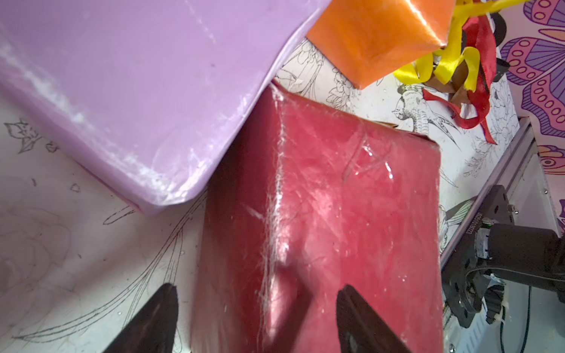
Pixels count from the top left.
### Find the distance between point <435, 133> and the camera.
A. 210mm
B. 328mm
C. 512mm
B

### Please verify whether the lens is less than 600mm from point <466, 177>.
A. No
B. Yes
B

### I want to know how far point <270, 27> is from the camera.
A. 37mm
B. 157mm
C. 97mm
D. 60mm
C

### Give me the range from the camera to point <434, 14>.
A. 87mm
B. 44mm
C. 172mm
C

